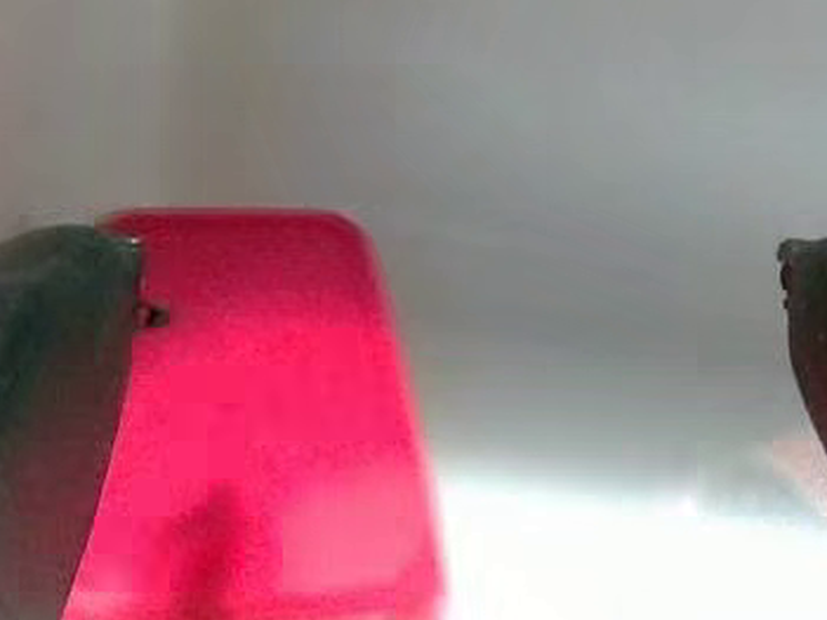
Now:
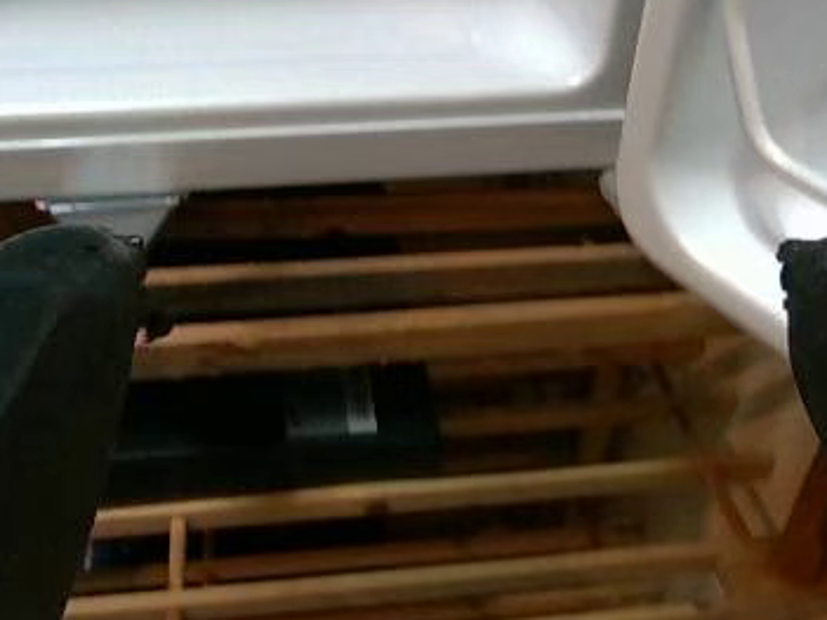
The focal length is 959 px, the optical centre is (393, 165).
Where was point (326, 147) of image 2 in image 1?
out of view
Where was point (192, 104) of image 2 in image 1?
out of view
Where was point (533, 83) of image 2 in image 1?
out of view
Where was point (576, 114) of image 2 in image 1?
out of view
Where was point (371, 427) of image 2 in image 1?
out of view
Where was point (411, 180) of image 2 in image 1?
out of view
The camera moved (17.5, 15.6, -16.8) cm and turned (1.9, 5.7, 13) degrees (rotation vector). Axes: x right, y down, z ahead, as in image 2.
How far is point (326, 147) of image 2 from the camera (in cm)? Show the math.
Same point in image 1: out of view, so can't triangulate
Depth by eye ≈ 33.6 cm
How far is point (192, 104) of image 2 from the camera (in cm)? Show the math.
Same point in image 1: out of view, so can't triangulate
Depth by eye ≈ 33.0 cm
